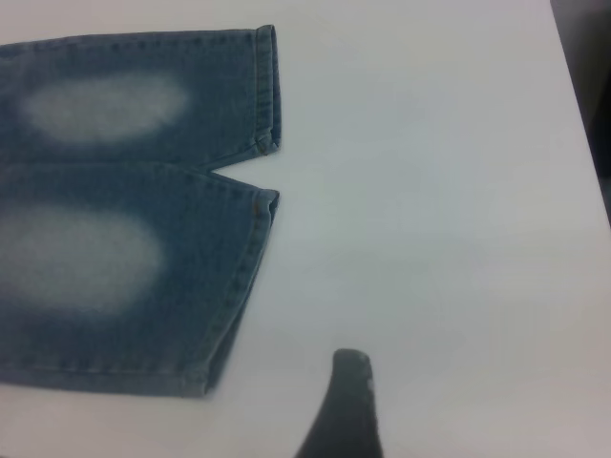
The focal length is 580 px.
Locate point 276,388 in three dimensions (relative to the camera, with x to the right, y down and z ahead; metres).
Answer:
(-0.017, 0.114, 0.429)

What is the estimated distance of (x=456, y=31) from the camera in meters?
0.61

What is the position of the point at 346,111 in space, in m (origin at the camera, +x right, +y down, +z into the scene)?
(0.045, -0.121, 0.568)

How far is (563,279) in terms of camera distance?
449mm

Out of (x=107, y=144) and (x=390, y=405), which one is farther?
(x=107, y=144)

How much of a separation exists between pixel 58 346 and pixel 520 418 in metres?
0.35

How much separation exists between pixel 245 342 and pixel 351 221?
13.8cm

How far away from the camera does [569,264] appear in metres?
0.46

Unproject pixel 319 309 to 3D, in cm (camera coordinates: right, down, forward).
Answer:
(1.5, 6.0, 46.0)

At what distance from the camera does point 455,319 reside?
443mm

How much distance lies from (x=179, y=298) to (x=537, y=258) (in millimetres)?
287

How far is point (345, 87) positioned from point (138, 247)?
0.843 ft

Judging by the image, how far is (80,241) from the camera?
519 mm

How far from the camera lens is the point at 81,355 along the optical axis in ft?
1.49

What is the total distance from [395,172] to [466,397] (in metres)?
0.21

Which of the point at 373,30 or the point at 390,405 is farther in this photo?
the point at 373,30

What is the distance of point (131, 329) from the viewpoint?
18.26 inches

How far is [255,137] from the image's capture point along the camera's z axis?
0.56 m

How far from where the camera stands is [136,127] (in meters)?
0.59

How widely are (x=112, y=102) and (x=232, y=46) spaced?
142 mm
